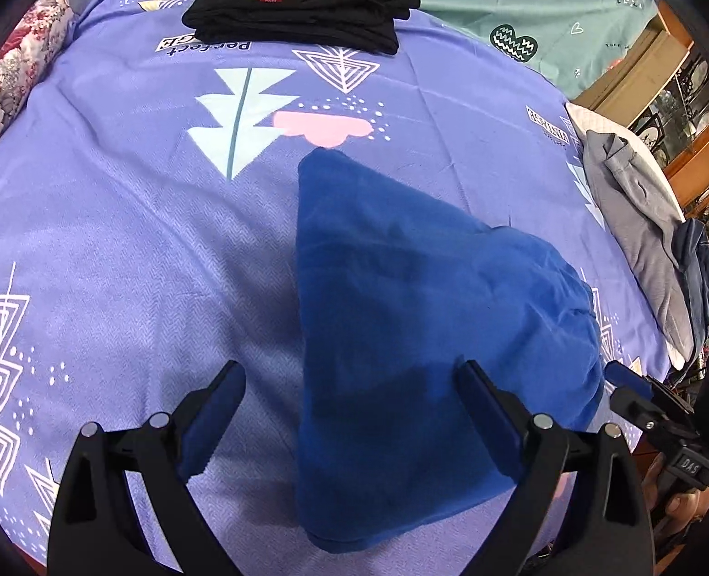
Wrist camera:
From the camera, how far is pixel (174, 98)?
0.181 meters
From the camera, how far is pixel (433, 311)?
0.123 meters
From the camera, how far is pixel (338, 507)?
0.091 meters
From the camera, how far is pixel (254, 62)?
0.218 meters
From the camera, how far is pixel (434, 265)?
0.133 meters
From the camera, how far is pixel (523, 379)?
0.117 meters
